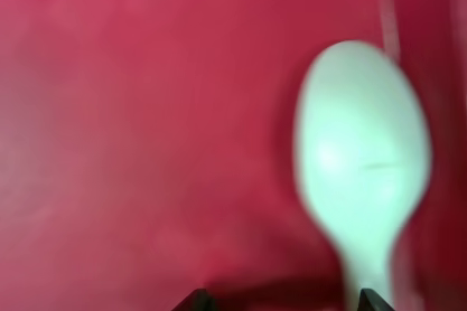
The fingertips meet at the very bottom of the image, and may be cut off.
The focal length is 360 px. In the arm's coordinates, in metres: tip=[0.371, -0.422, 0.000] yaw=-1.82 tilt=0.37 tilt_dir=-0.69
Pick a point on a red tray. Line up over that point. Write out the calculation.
Red tray: pixel (113, 81)
Where the gripper would land: (280, 295)
Offset right in the image ≈ -0.041 m
Offset up in the image ≈ 0.058 m
Image right, in the arm's axes = (cos(yaw), sin(yaw)) = (cos(-1.82), sin(-1.82)) = (-0.247, -0.969)
Image up, in the arm's axes = (-sin(yaw), cos(yaw)) = (0.969, -0.247)
Move = offset right * image right + offset up * image up = -0.041 * (-0.247, -0.969) + 0.058 * (0.969, -0.247) = (0.066, 0.025) m
Target = tip + move = (0.371, -0.422) + (0.066, 0.025) = (0.437, -0.397) m
Distance to move = sqrt(0.066^2 + 0.025^2) = 0.071 m
Lined up before the move (within 0.02 m)? 0.071 >= 0.02, so no
